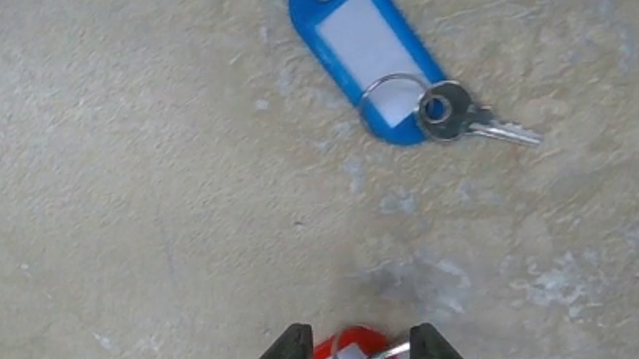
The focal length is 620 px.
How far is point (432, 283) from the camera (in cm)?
16.7
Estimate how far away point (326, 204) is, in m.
0.16
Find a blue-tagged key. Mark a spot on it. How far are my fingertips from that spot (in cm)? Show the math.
Where the fingertips would meet: pixel (360, 336), depth ~ 15.0 cm
Blue-tagged key: pixel (351, 26), depth ~ 14.5 cm
Ahead = object depth - fingertip depth = 14.5 - 15.0 = -0.5 cm
Right of the fingertips ~ -0.2 cm
Down from the fingertips ~ -7.3 cm
Straight-line distance = sqrt(ahead**2 + right**2 + down**2) = sqrt((-0.5)**2 + (-0.2)**2 + (-7.3)**2) = 7.3 cm
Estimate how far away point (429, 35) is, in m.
0.15
